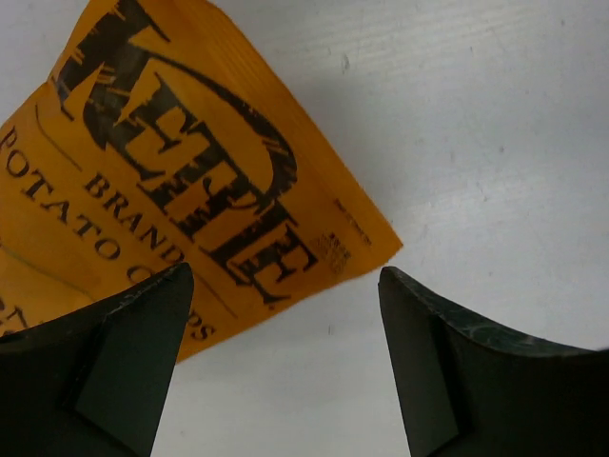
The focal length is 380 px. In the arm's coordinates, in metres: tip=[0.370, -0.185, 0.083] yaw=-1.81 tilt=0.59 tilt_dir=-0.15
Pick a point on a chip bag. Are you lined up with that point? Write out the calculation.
Chip bag: at (162, 151)
Spot straight below the gripper: (290, 249)
Offset right in the picture ≈ -0.053 m
Offset up in the picture ≈ 0.046 m
Picture right, in the arm's axes = (cos(yaw), sin(yaw)) = (cos(-1.81), sin(-1.81)) = (-0.237, -0.972)
Picture up, in the arm's axes = (-sin(yaw), cos(yaw)) = (0.972, -0.237)
Move = offset right · picture right + offset up · picture up = -0.053 · (-0.237, -0.972) + 0.046 · (0.972, -0.237) = (0.057, 0.041) m
Goal = tip + move = (0.370, -0.185) + (0.057, 0.041) = (0.427, -0.144) m
Distance to move = √(0.057² + 0.041²) = 0.070 m
Lined up (within 0.02 m)? 0.070 ≥ 0.02, so no
